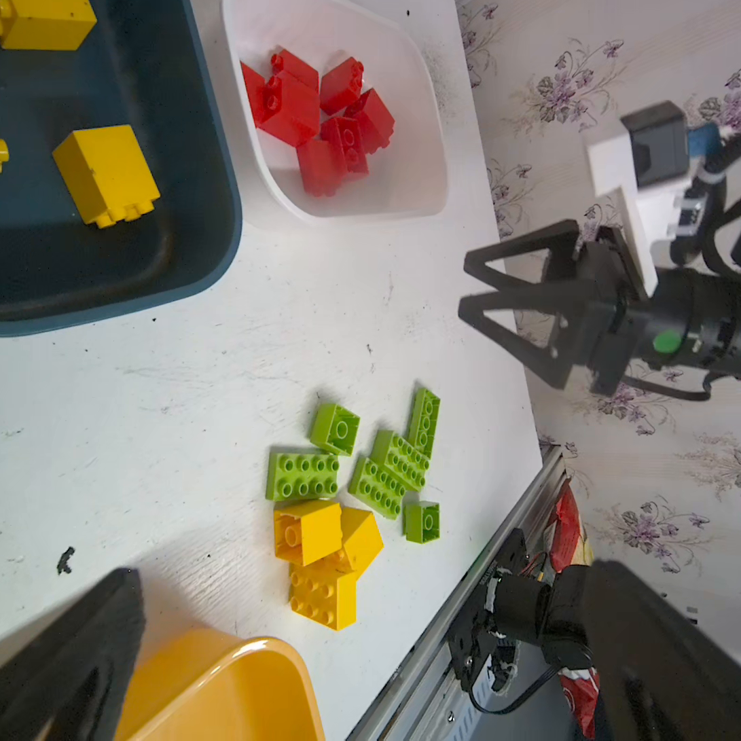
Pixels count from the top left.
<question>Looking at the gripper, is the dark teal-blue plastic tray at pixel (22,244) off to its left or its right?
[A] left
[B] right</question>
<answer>A</answer>
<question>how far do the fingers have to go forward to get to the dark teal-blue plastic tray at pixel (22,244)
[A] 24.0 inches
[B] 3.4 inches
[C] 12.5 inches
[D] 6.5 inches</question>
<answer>D</answer>
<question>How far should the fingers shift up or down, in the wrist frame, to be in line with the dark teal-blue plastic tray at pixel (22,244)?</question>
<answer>0.7 inches up.</answer>
